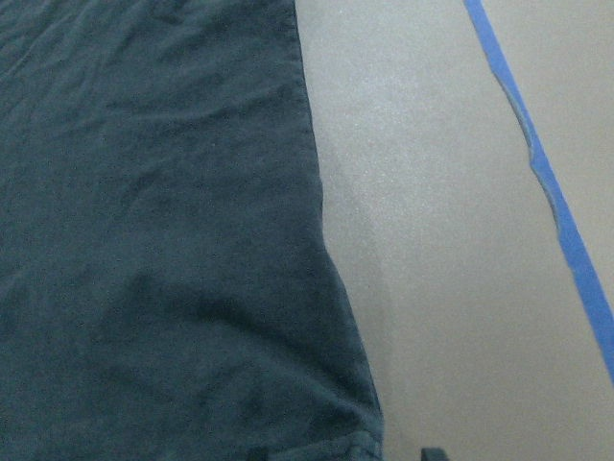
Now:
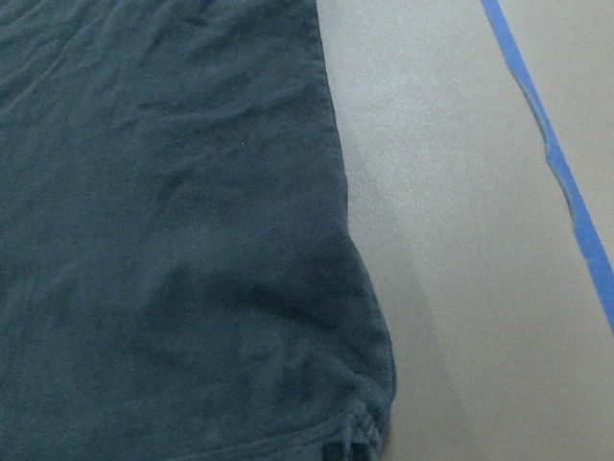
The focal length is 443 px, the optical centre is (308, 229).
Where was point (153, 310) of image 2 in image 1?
[108, 321]
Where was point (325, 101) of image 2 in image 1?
[302, 102]
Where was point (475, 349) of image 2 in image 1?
[454, 364]
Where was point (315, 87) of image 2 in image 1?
[291, 88]
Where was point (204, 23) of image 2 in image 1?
[179, 21]
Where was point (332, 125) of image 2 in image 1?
[308, 127]
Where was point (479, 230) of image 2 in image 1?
[459, 237]
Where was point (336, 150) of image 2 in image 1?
[310, 152]
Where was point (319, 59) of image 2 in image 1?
[297, 59]
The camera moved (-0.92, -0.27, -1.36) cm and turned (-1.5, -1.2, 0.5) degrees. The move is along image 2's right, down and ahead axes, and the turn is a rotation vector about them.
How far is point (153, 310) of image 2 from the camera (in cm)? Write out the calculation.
Same point in image 1: (108, 321)
Lens distortion: small
Corrected for the turn = (108, 321) rotated by (1.5, 1.2, -0.5) degrees = (121, 310)
Shift in x = 121 − 153 = -32 px
Pixels from centre = 121 − 308 = -187 px
Depth = (focal length × move right − pixels from centre × move ahead) ÷ shift = (443 × (-0.92) − (-187) × (-1.36)) ÷ (-32) = (-407.56 − 254.32) ÷ (-32) = -661.88 ÷ (-32) = 20.7 cm
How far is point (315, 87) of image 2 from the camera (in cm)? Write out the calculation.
Same point in image 1: (291, 88)
Lens distortion: small
Corrected for the turn = (291, 88) rotated by (1.5, 1.2, -0.5) degrees = (299, 75)
Shift in x = 299 − 315 = -16 px
Pixels from centre = 299 − 308 = -9 px
Depth = (focal length × move right − pixels from centre × move ahead) ÷ shift = (443 × (-0.92) − (-9) × (-1.36)) ÷ (-16) = (-407.56 − 12.24) ÷ (-16) = -419.8 ÷ (-16) = 26.2 cm
